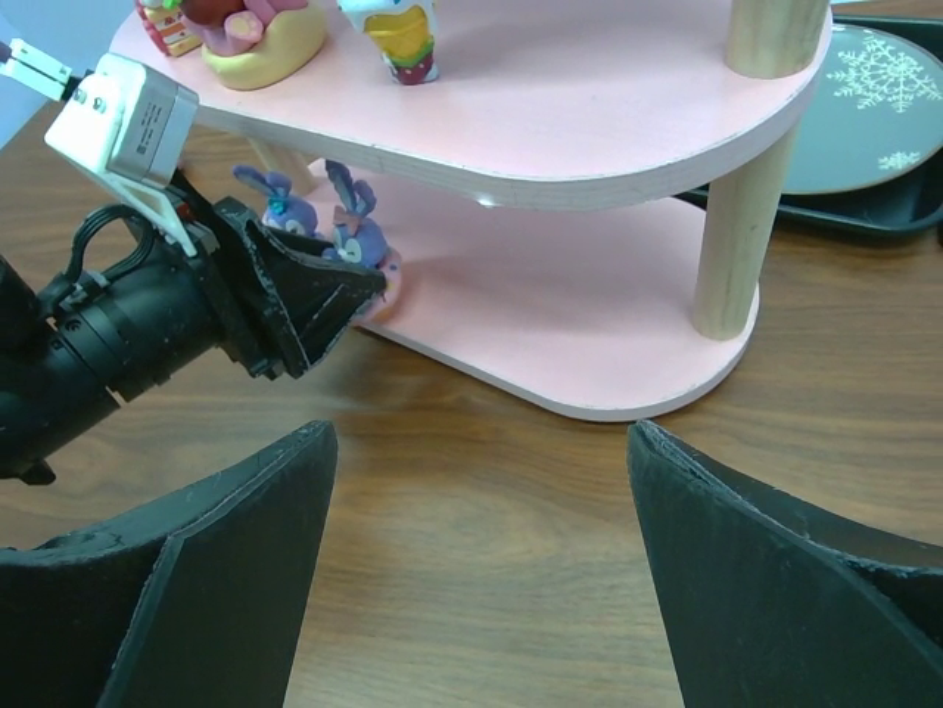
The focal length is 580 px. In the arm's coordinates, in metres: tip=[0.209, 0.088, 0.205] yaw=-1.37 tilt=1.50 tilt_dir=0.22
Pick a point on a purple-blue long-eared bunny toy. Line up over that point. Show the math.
Purple-blue long-eared bunny toy: at (361, 244)
Going straight down, the gripper lands at: (561, 606)
Offset right in the image: about -0.098 m
Offset up in the image: about 0.194 m
Image right, in the arm's axes = (cos(yaw), sin(yaw)) = (cos(-1.37), sin(-1.37)) = (0.199, -0.980)
Image up, in the arm's axes = (-sin(yaw), cos(yaw)) = (0.980, 0.199)
Move = offset right * image right + offset up * image up = -0.098 * (0.199, -0.980) + 0.194 * (0.980, 0.199) = (0.171, 0.135) m
Target = tip + move = (0.209, 0.088) + (0.171, 0.135) = (0.380, 0.223) m
Distance to move = sqrt(0.171^2 + 0.135^2) = 0.218 m
Already lined up (within 0.02 m)? 0.218 >= 0.02, so no
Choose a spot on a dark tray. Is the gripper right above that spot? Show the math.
Dark tray: at (899, 210)
Going straight down, the gripper lands at: (561, 606)
Offset right in the image: about 0.247 m
Offset up in the image: about 0.236 m
Image right, in the arm's axes = (cos(yaw), sin(yaw)) = (cos(-1.37), sin(-1.37)) = (0.199, -0.980)
Image up, in the arm's axes = (-sin(yaw), cos(yaw)) = (0.980, 0.199)
Move = offset right * image right + offset up * image up = 0.247 * (0.199, -0.980) + 0.236 * (0.980, 0.199) = (0.280, -0.195) m
Target = tip + move = (0.209, 0.088) + (0.280, -0.195) = (0.489, -0.107) m
Distance to move = sqrt(0.280^2 + (-0.195)^2) = 0.341 m
Lined up (within 0.02 m)? 0.341 >= 0.02, so no
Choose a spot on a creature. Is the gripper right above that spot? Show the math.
Creature: at (230, 25)
Going straight down, the gripper lands at: (561, 606)
Offset right in the image: about -0.104 m
Offset up in the image: about 0.192 m
Image right, in the arm's axes = (cos(yaw), sin(yaw)) = (cos(-1.37), sin(-1.37)) = (0.199, -0.980)
Image up, in the arm's axes = (-sin(yaw), cos(yaw)) = (0.980, 0.199)
Move = offset right * image right + offset up * image up = -0.104 * (0.199, -0.980) + 0.192 * (0.980, 0.199) = (0.167, 0.140) m
Target = tip + move = (0.209, 0.088) + (0.167, 0.140) = (0.376, 0.228) m
Distance to move = sqrt(0.167^2 + 0.140^2) = 0.218 m
Lined up (within 0.02 m)? 0.218 >= 0.02, so no
